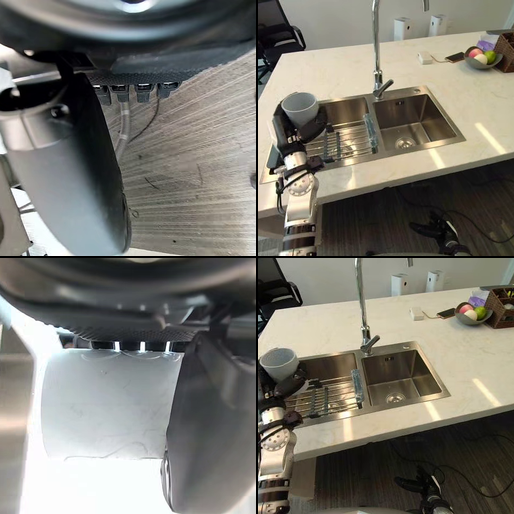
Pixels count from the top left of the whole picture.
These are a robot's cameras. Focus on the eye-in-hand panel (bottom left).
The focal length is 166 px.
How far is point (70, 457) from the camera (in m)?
0.08
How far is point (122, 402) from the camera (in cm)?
7.6
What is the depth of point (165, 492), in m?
0.08
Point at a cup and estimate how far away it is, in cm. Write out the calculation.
Position in the image: (107, 404)
Edges: (112, 349), (112, 458)
Apparent span = 458 - 349 = 109 px
True span ≈ 5.4 cm
Distance from the camera = focal length · true span / apparent span = 166 · 5.4 / 109 = 8.2 cm
